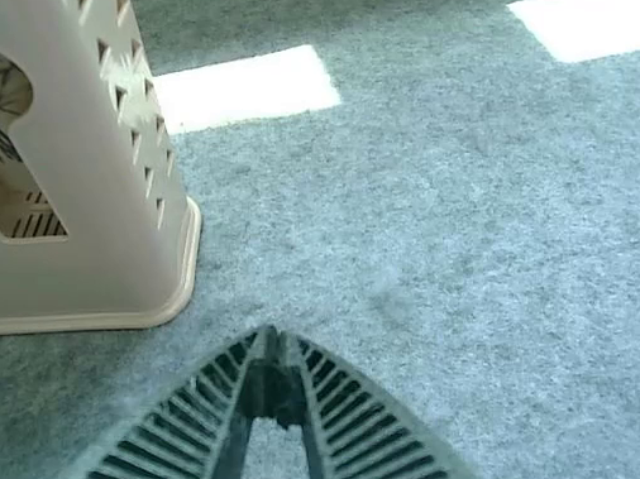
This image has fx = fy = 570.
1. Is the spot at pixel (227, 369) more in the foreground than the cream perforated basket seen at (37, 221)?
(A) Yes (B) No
A
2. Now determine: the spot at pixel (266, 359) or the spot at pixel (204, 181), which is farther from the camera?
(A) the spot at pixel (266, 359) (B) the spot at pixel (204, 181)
B
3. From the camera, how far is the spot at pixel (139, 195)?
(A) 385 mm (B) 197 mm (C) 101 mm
B
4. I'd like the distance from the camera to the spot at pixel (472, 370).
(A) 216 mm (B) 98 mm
A
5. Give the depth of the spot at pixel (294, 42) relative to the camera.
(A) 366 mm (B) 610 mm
A
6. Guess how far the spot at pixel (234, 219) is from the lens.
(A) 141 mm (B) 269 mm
B
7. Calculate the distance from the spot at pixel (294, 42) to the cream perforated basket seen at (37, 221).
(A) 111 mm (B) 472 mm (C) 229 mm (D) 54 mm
C
